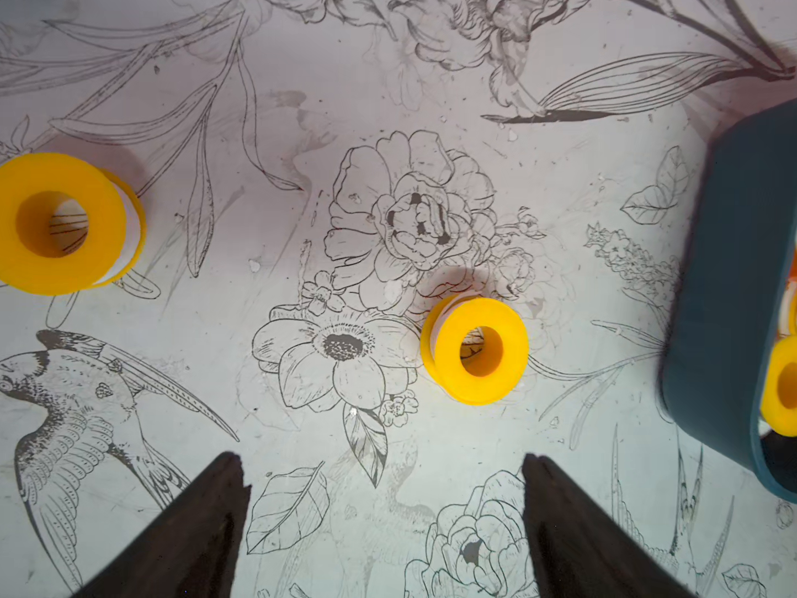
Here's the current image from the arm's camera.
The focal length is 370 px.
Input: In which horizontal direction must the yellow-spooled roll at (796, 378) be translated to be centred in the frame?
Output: Left
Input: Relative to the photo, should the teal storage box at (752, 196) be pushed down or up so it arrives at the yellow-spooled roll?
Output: Down
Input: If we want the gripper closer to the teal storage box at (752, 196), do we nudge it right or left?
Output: Right
